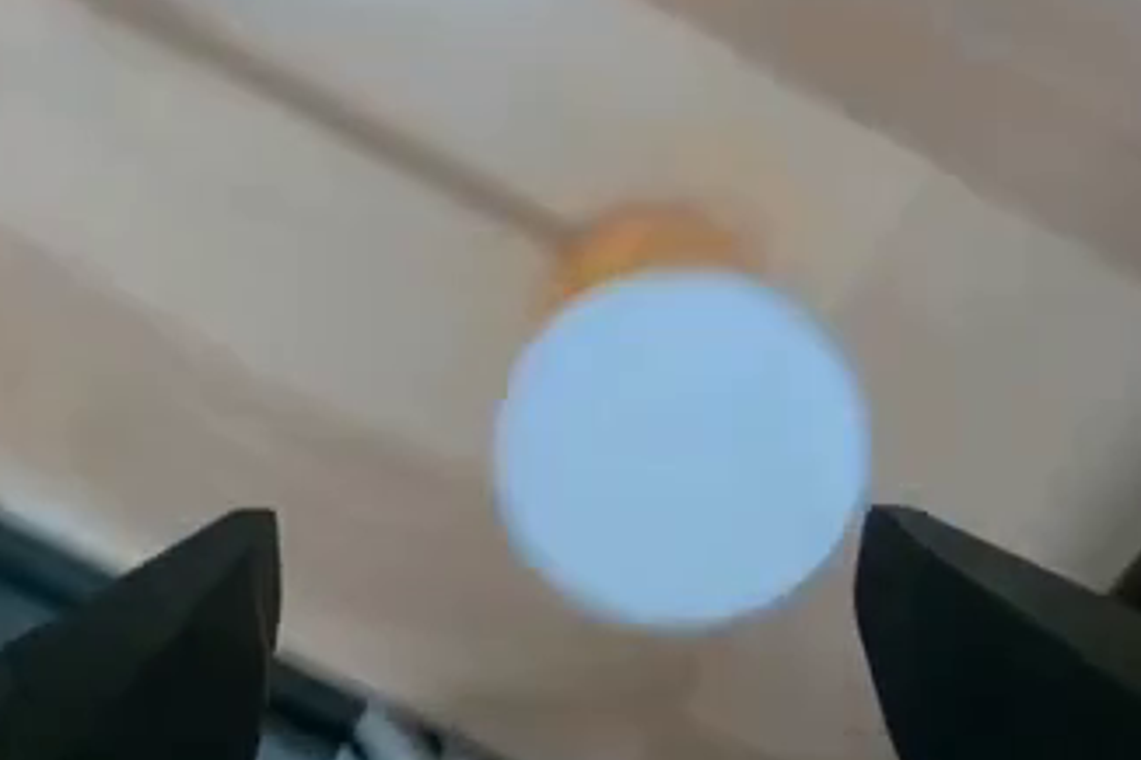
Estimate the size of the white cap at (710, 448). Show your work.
Physical size ≈ 4.4 cm
Edge pixels: (495, 448), (866, 448)
Size in pixels = 866 − 495 = 371 px
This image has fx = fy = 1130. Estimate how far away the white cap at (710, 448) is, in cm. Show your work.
Depth = focal length × physical size ÷ size in pixels = 1130 × 4.4 ÷ 371 = 13.4 cm
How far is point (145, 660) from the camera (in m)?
0.073
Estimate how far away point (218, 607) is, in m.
0.085
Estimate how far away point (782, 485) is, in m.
0.136
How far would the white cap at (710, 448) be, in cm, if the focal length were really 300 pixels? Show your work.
Depth = focal length × physical size ÷ size in pixels = 300 × 4.4 ÷ 371 = 3.6 cm
